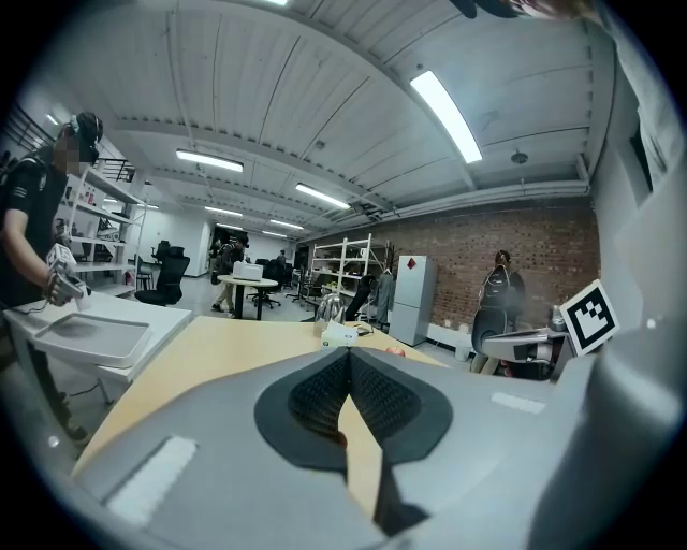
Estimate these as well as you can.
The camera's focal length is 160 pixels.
The depth of the spot at [397, 349] is 0.5 metres.
The depth of the spot at [359, 247] is 4.2 metres.
Between the spot at [336, 328] and the spot at [448, 336], the one that comes first in depth is the spot at [336, 328].
The depth of the spot at [396, 165] is 2.3 metres.
In this photo, of the spot at [391, 211] and the spot at [369, 335], the one closer to the camera is the spot at [369, 335].
